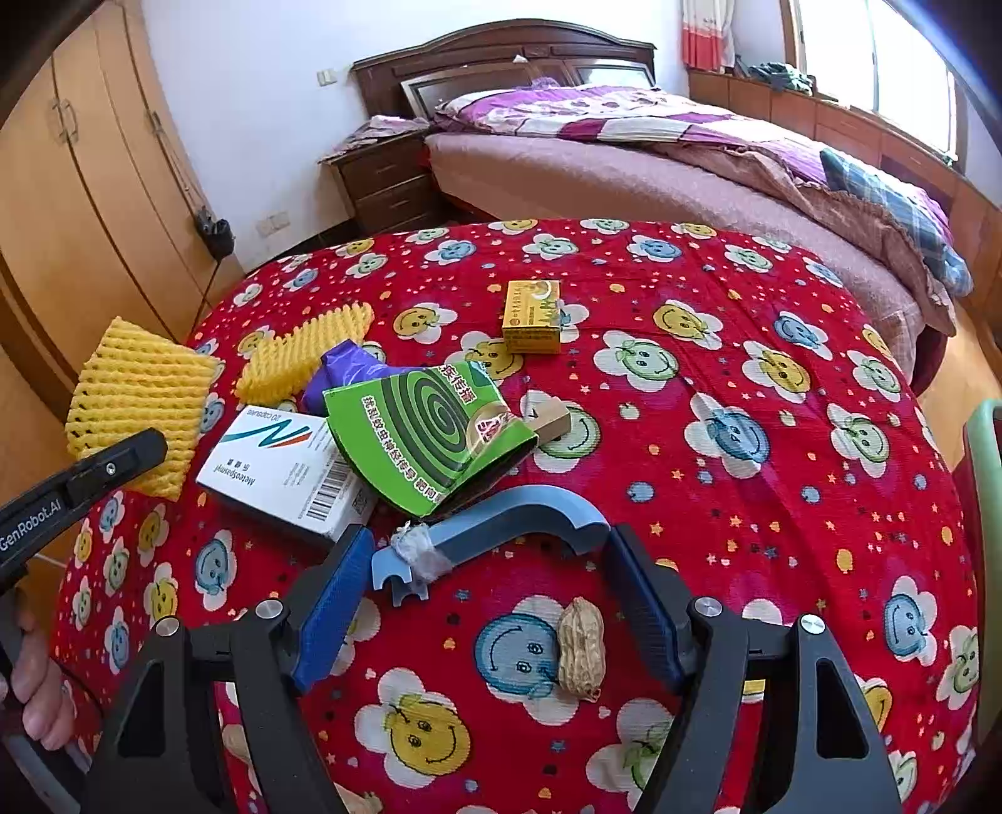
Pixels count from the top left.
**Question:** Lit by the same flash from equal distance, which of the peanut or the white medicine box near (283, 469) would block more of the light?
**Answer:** The white medicine box.

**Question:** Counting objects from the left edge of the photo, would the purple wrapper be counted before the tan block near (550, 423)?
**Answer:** Yes.

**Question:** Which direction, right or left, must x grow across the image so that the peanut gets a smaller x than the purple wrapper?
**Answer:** Left.

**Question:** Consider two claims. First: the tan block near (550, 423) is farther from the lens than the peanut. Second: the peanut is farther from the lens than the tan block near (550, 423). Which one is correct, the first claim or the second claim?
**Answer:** The first claim.

